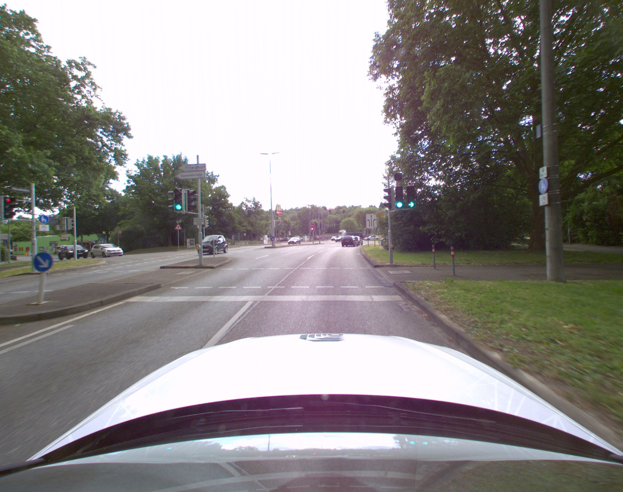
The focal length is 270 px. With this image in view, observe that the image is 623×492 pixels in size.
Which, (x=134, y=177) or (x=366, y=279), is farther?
(x=134, y=177)

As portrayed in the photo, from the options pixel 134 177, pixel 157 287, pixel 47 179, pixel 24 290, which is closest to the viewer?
pixel 157 287

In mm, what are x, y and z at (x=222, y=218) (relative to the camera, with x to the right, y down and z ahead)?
(-15340, -4745, 46190)

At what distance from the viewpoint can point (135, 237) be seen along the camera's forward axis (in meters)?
46.3

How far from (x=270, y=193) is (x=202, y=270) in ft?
72.8

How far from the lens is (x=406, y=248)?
19284 millimetres

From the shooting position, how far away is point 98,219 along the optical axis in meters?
54.4

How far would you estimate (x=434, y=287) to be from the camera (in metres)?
6.47

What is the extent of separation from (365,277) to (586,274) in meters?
6.87

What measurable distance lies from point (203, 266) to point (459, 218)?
14937mm

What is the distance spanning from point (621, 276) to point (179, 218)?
44.8 m

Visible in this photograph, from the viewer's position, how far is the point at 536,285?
6.18m

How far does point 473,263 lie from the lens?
1193 cm

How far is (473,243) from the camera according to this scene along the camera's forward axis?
59.6 feet

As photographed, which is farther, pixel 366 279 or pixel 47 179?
pixel 47 179

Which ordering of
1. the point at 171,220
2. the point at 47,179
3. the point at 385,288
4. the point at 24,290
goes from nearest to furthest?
the point at 385,288 < the point at 24,290 < the point at 47,179 < the point at 171,220

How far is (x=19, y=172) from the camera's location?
16.5m

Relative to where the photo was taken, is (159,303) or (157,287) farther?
(157,287)

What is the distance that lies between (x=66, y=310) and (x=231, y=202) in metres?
47.4

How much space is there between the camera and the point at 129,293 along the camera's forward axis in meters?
6.76

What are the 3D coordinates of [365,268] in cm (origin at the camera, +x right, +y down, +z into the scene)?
(238, 95, 1160)

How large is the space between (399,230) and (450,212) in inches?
159

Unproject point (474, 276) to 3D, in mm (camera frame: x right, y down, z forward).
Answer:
(5189, 964, 8399)
